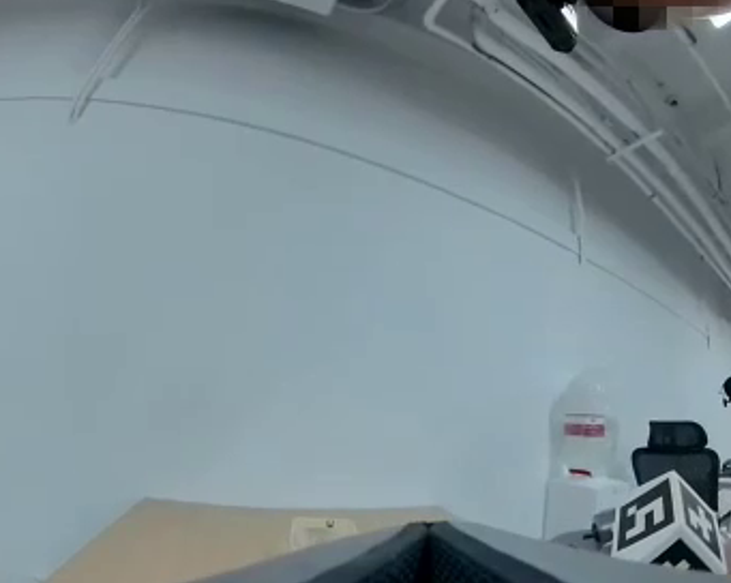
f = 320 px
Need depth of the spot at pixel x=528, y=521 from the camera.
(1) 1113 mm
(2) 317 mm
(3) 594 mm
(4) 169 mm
(1) 1113 mm
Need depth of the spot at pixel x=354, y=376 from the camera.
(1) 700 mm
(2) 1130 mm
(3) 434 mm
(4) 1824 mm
(2) 1130 mm
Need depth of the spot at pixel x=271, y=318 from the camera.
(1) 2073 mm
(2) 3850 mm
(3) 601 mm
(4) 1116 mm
(4) 1116 mm
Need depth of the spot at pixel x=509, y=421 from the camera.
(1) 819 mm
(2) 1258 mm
(2) 1258 mm
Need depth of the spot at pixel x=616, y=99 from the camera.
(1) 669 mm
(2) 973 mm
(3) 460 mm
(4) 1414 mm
(4) 1414 mm
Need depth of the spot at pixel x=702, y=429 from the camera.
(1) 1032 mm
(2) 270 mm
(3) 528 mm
(1) 1032 mm
